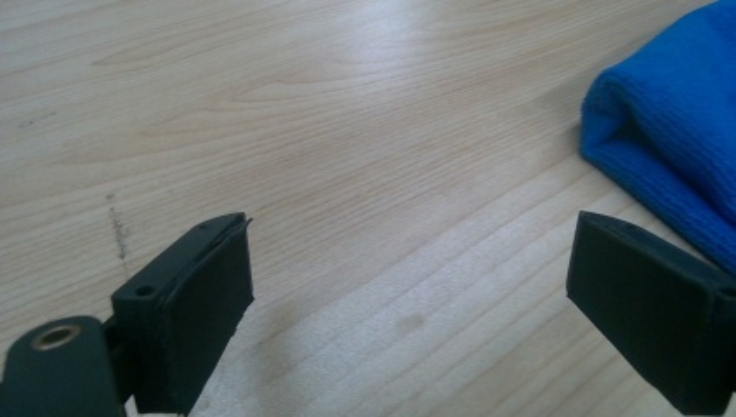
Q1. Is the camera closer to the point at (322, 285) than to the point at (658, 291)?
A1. No.

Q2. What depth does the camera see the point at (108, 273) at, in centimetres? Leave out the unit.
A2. 13

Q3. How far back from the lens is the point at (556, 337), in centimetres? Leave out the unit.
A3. 12

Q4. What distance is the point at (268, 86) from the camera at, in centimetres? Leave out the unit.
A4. 17

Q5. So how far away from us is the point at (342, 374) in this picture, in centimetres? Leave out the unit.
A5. 11

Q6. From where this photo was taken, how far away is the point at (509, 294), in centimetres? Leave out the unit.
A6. 13

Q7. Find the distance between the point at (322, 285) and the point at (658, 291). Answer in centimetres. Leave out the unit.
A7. 9

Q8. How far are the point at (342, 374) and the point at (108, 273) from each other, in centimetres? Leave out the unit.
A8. 9

